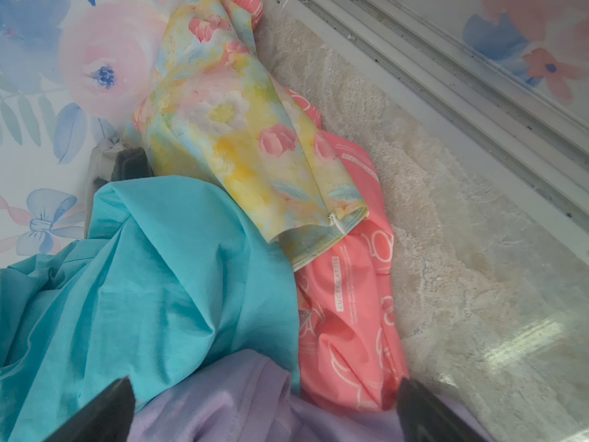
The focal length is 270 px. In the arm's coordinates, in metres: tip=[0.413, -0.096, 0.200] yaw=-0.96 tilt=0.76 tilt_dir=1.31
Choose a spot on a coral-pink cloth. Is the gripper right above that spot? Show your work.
Coral-pink cloth: at (352, 359)
Spot straight below the gripper: (350, 325)
Error right in the picture ≈ -0.001 m
Error up in the picture ≈ -0.026 m
Picture right, in the arm's axes = (cos(yaw), sin(yaw)) = (cos(-0.96), sin(-0.96)) = (0.574, -0.819)
Picture up, in the arm's axes = (-sin(yaw), cos(yaw)) = (0.819, 0.574)
Move = error right * picture right + error up * picture up = -0.001 * (0.574, -0.819) + (-0.026) * (0.819, 0.574) = (-0.022, -0.014) m
New position = tip + move = (0.413, -0.096) + (-0.022, -0.014) = (0.391, -0.110) m
Distance to move = sqrt((-0.022)^2 + (-0.014)^2) = 0.026 m
Lined up (within 0.02 m)? 0.026 >= 0.02, so no
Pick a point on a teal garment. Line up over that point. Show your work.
Teal garment: at (173, 291)
Spot straight below the gripper: (350, 325)
Error right in the picture ≈ -0.112 m
Error up in the picture ≈ 0.023 m
Picture right, in the arm's axes = (cos(yaw), sin(yaw)) = (cos(-0.96), sin(-0.96)) = (0.574, -0.819)
Picture up, in the arm's axes = (-sin(yaw), cos(yaw)) = (0.819, 0.574)
Move = error right * picture right + error up * picture up = -0.112 * (0.574, -0.819) + 0.023 * (0.819, 0.574) = (-0.045, 0.105) m
New position = tip + move = (0.413, -0.096) + (-0.045, 0.105) = (0.368, 0.009) m
Distance to move = sqrt((-0.045)^2 + 0.105^2) = 0.114 m
Lined up to begin with (within 0.02 m)? 0.114 >= 0.02, so no
